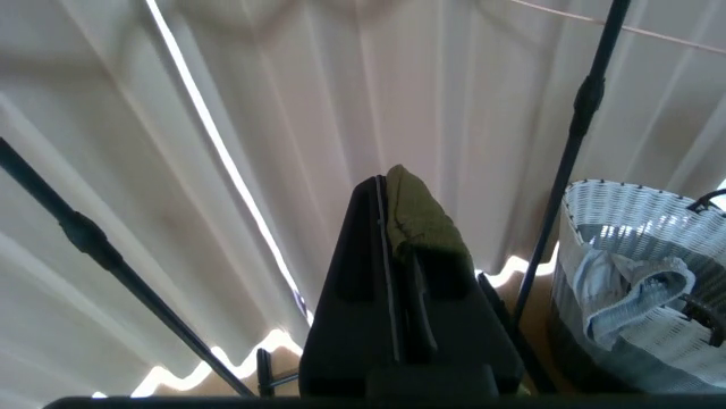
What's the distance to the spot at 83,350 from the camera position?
0.95 m

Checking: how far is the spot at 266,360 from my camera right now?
1.14 m

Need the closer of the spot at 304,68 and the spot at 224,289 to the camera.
The spot at 304,68

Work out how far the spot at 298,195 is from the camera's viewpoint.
0.78 m

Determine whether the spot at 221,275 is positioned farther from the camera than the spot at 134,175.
Yes

